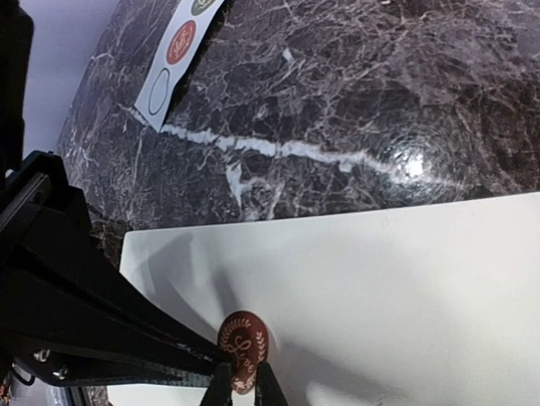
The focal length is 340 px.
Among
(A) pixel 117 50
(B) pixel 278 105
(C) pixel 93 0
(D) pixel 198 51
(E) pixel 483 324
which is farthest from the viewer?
(C) pixel 93 0

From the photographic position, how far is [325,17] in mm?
121

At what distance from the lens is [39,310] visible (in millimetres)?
79

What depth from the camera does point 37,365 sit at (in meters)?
0.09

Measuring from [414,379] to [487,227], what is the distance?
0.04 metres

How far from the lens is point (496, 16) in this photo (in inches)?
2.91

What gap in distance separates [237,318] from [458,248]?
7.6 centimetres

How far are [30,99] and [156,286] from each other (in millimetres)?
489

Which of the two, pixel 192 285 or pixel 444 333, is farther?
pixel 192 285

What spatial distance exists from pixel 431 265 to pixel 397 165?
2.9cm

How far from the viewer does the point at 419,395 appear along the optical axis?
0.07 metres

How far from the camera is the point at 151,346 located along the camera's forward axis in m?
0.09

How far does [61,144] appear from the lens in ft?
1.44

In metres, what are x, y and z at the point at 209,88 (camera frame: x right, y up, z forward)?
(-0.030, 0.058, 0.167)

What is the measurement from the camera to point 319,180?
0.11 m

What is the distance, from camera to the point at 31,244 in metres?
0.09

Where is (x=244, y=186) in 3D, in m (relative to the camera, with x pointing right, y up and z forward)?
(-0.010, 0.006, 0.132)

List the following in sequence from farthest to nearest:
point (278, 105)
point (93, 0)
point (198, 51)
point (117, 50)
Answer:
1. point (93, 0)
2. point (117, 50)
3. point (198, 51)
4. point (278, 105)

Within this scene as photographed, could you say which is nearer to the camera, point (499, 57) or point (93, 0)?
point (499, 57)

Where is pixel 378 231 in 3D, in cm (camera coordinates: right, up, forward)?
(2.9, -0.8, 8.9)
